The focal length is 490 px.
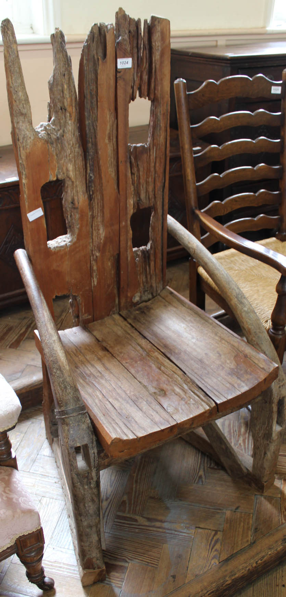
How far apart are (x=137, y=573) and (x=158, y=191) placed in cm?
108

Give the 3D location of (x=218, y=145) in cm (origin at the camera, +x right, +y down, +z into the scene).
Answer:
(38, -78, 247)

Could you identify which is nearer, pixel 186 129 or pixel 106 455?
pixel 106 455

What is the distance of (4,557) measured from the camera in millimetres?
1100

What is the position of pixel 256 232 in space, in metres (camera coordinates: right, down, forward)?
(0.67, -0.39, 2.87)

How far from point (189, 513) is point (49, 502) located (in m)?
0.44

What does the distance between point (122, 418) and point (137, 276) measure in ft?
1.74

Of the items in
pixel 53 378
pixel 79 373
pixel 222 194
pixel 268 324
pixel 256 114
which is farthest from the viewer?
pixel 222 194

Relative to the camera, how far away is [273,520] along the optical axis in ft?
4.75

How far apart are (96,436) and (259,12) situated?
2907mm

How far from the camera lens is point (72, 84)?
122 cm

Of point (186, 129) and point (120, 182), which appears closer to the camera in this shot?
point (120, 182)

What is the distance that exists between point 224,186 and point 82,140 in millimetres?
756

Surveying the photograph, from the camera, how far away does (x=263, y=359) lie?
50.9 inches

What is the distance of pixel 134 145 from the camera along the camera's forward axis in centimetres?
139

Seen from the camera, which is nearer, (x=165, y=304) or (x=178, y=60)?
(x=165, y=304)

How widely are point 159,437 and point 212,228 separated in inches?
33.1

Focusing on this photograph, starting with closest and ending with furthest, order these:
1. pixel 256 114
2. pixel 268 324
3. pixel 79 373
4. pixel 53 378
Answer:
pixel 53 378 < pixel 79 373 < pixel 268 324 < pixel 256 114

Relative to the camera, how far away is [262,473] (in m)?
1.49

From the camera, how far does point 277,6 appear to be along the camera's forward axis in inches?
132

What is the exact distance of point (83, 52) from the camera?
120 cm

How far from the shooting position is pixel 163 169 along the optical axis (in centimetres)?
144

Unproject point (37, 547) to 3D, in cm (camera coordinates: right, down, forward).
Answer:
(-24, 57, 112)
